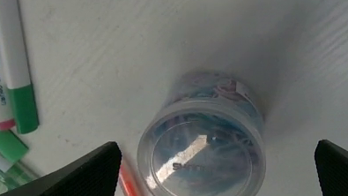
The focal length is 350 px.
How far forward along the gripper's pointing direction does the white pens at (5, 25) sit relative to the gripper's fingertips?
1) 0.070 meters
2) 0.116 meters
1
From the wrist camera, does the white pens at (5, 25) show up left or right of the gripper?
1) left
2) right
1
